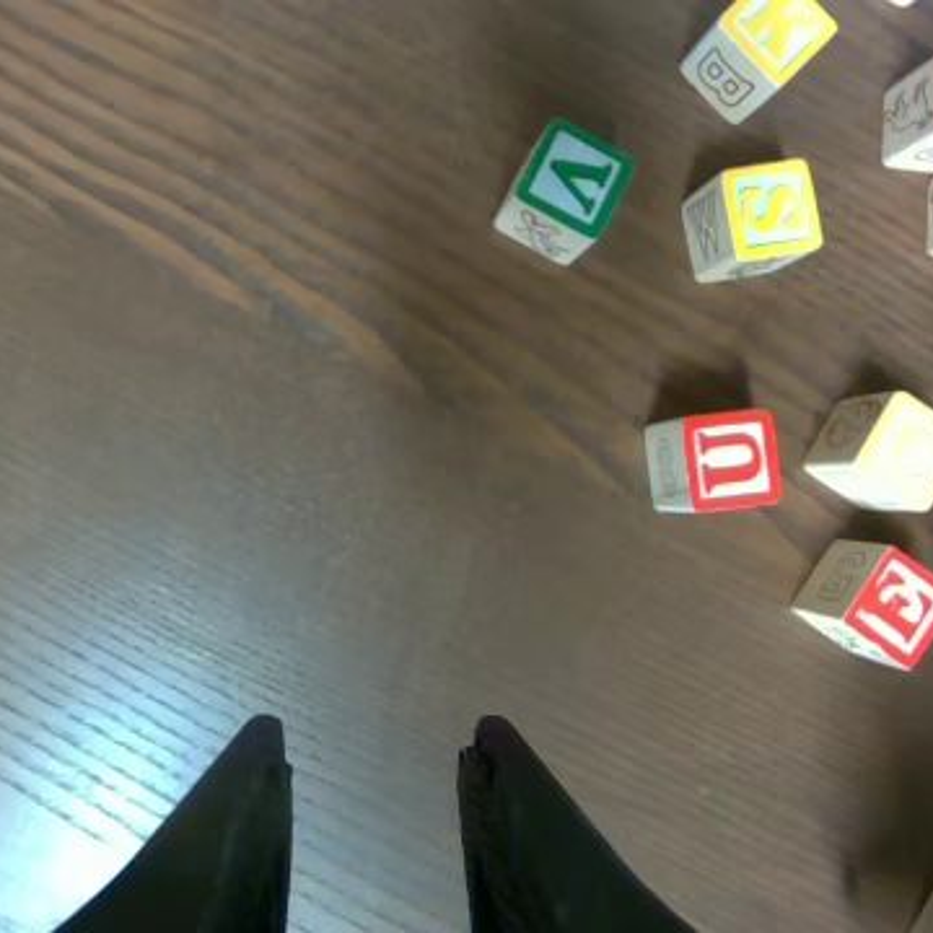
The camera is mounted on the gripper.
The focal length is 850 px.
**Question:** Seen through the front of a slide of this image, which side holds the yellow block seen at <768, 190>, right or left?
**Answer:** right

**Question:** Copying the photo's arrangement of the yellow block seen at <768, 190> and the green-lettered cube seen at <555, 216> onto a shelf, which side would the green-lettered cube seen at <555, 216> occupy, right or left?
**Answer:** left

**Question:** Turn the image a quarter turn counterclockwise. Which of the yellow-faced cube seen at <885, 457> or the yellow block seen at <768, 190> would then be further left?
**Answer:** the yellow block

**Question:** Suppose the yellow-faced cube seen at <885, 457> gets nudged to the right in the picture; would it end up more centred?
**Answer:** no

